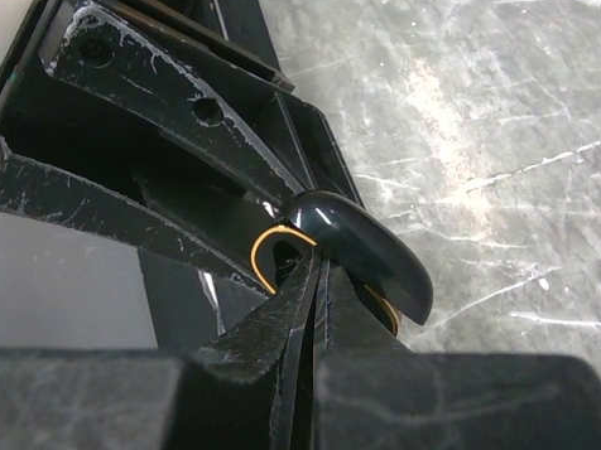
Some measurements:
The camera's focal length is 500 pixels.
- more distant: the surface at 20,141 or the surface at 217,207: surface at 217,207
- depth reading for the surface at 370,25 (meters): 0.414
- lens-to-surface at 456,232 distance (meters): 0.365
